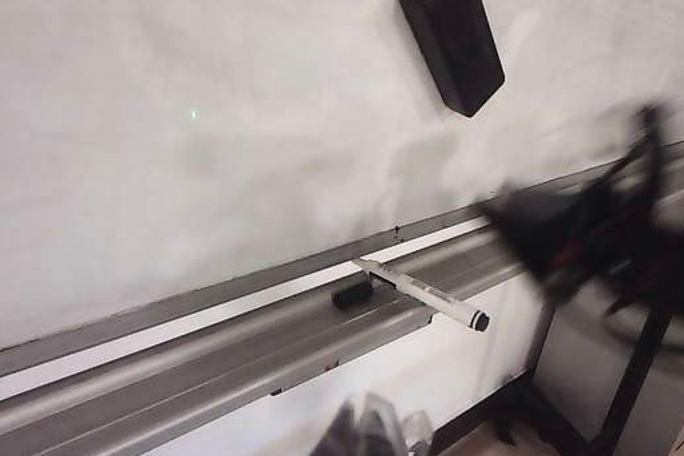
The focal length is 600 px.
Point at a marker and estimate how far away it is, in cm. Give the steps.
Position in the image: (457, 310)
Edges: (356, 259), (487, 325)
Apparent size = sqrt((487 - 356)^2 + (325 - 259)^2) = 147 px
Real size: about 12.1 cm
Depth = focal length * real size / apparent size = 600 * 12.1 / 147 = 49.4 cm
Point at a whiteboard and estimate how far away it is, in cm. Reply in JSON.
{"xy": [211, 108], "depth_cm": 35.3}
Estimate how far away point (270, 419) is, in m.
0.58
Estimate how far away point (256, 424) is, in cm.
57.0
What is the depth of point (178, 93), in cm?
33.4
